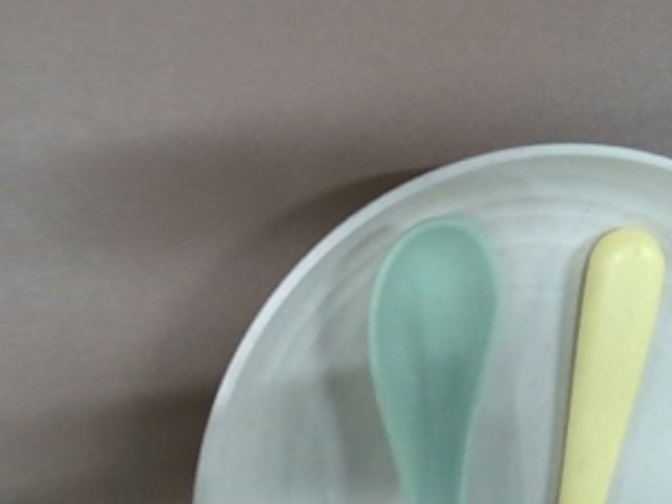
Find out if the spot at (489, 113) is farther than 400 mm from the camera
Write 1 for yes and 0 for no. 0
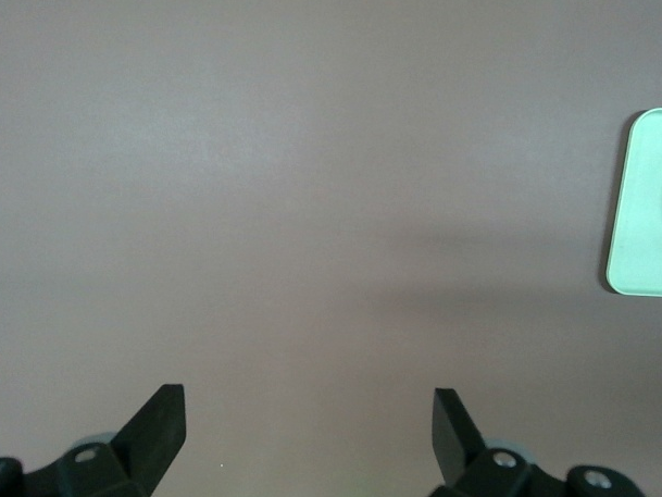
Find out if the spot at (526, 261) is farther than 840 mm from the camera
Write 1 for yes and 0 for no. 0
